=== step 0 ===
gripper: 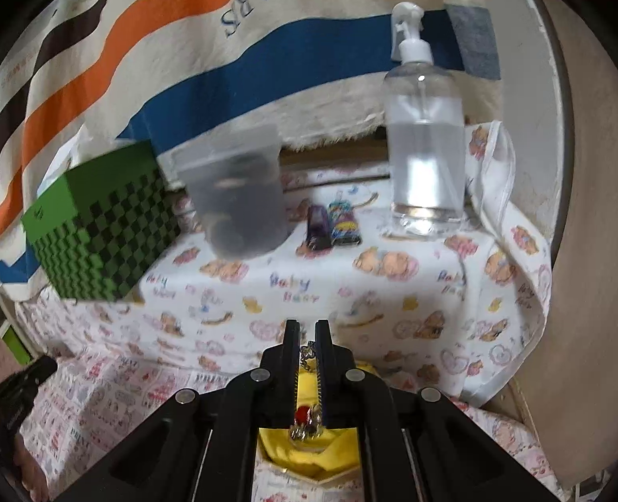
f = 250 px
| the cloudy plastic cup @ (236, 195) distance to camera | 0.178 metres |
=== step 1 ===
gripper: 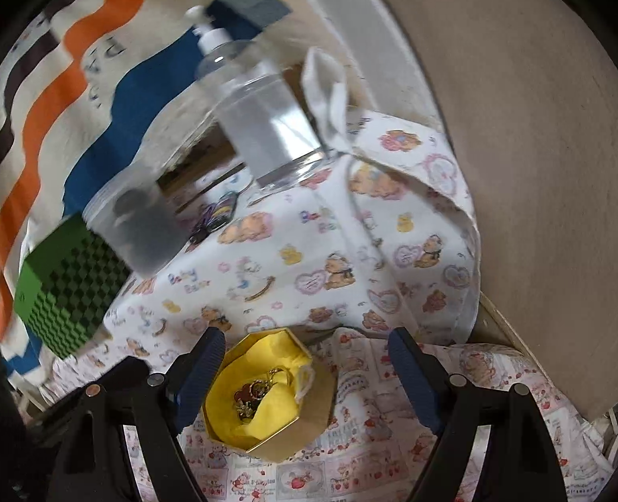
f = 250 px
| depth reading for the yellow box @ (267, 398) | 0.153 metres |
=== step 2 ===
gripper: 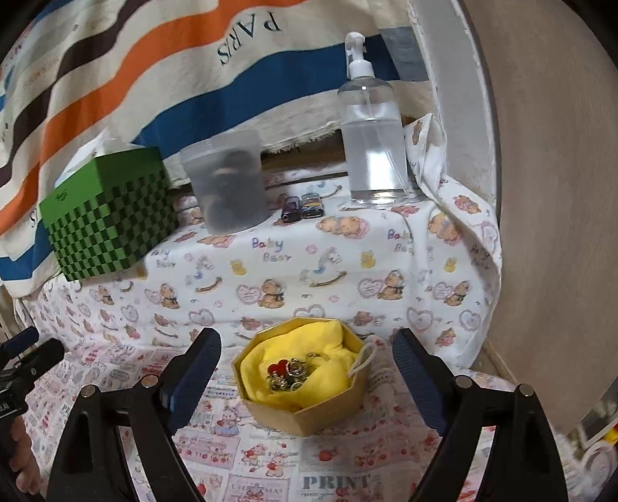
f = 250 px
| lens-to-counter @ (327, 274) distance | 0.248 metres |
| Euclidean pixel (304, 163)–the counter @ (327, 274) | 0.185 metres |
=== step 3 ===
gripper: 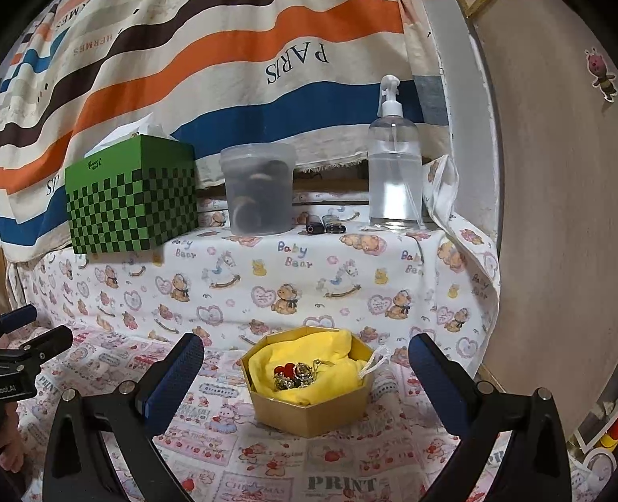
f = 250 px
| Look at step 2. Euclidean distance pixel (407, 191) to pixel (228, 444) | 0.320 metres |
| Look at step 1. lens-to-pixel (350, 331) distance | 0.233 metres |
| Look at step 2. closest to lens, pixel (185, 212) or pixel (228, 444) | pixel (228, 444) |
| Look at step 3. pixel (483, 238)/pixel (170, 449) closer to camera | pixel (170, 449) |
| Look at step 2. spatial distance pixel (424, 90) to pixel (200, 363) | 0.302 metres |
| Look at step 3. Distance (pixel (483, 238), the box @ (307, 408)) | 0.275 metres |
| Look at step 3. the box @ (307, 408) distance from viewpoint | 0.149 metres |
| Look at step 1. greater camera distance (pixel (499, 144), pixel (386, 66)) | pixel (386, 66) |
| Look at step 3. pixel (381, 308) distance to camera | 0.269 metres |
